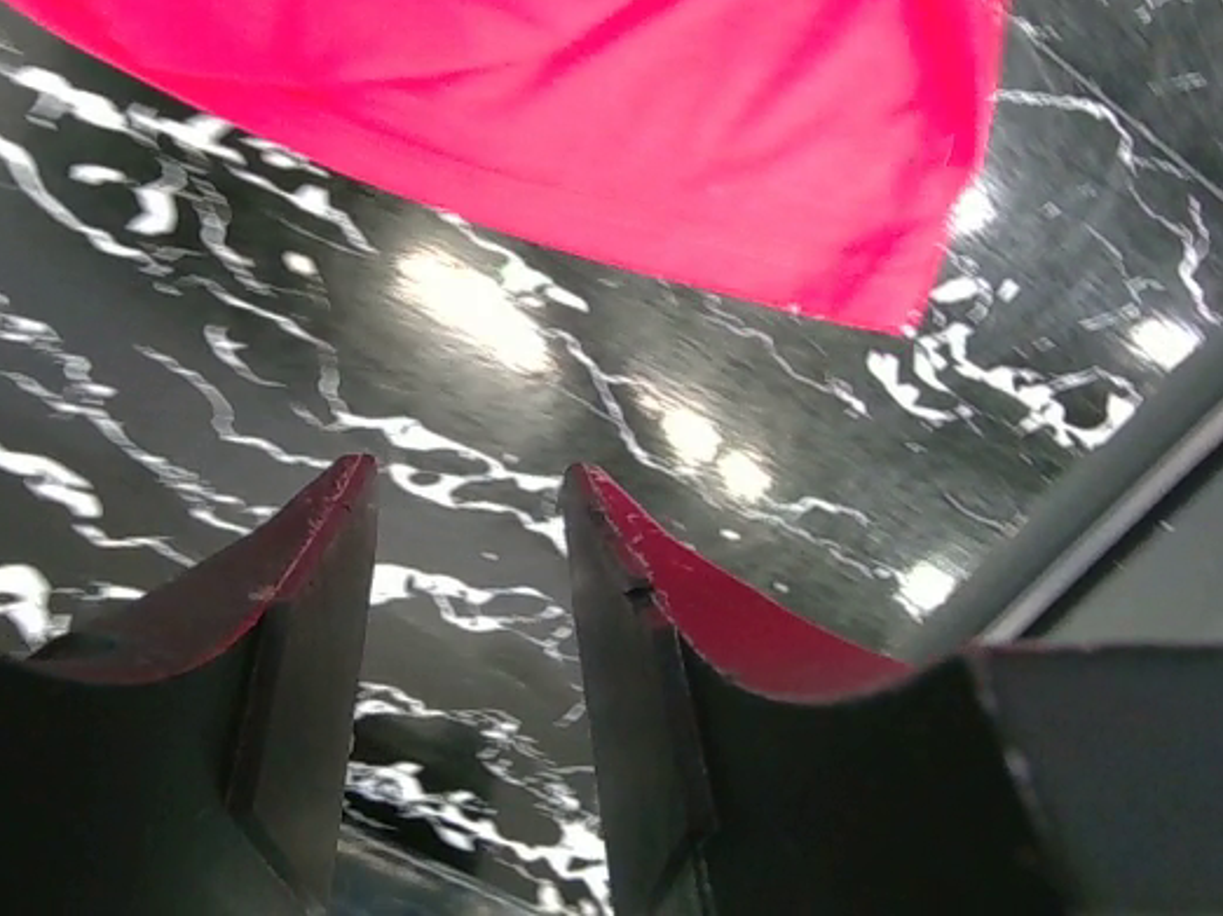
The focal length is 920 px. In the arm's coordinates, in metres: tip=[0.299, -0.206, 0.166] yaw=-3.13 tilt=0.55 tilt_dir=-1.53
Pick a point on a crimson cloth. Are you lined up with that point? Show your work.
Crimson cloth: pixel (673, 36)
Where the gripper would land: (484, 278)
Offset right in the image ~ 0.052 m
Offset up in the image ~ 0.074 m
Image right, in the arm's axes = (cos(yaw), sin(yaw)) = (cos(-3.13), sin(-3.13)) = (-1.000, -0.012)
Image up, in the arm's axes = (-sin(yaw), cos(yaw)) = (0.012, -1.000)
Move = offset right * image right + offset up * image up = 0.052 * (-1.000, -0.012) + 0.074 * (0.012, -1.000) = (-0.051, -0.075) m
Target = tip + move = (0.299, -0.206) + (-0.051, -0.075) = (0.248, -0.281) m
Distance to move = sqrt((-0.051)**2 + (-0.075)**2) = 0.091 m
Lined up (within 0.02 m)? 0.091 >= 0.02, so no
